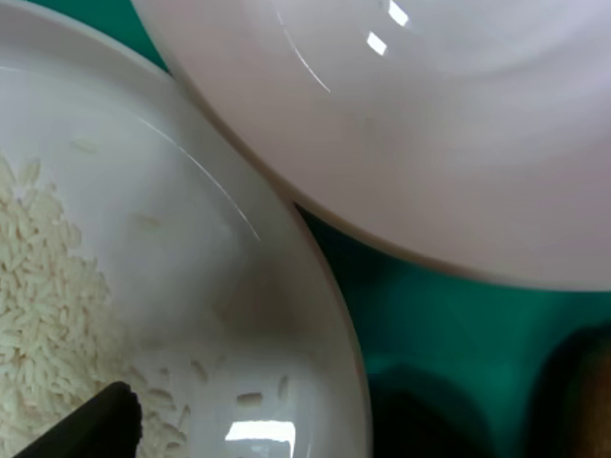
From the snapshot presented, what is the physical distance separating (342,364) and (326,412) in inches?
0.49

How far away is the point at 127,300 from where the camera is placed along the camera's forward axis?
103mm

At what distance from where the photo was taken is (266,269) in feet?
0.334

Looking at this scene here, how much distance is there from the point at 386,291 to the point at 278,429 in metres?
0.040

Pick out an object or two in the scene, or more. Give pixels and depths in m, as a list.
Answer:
- large white plate (233,271): 0.102 m
- white bowl (450,111): 0.101 m

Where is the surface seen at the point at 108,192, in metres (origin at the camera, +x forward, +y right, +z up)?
(0.100, -0.043, 0.008)

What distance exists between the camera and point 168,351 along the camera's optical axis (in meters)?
0.104

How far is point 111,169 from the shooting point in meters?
0.100

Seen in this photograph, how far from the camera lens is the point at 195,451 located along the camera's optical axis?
10.6cm

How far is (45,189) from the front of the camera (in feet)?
0.332

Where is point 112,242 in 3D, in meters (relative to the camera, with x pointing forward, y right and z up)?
(0.102, -0.043, -0.003)

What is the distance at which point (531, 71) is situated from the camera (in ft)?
0.328

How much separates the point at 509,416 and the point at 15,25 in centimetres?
13.8

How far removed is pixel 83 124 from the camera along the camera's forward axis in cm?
9.8

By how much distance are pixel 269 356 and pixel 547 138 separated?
7.3cm
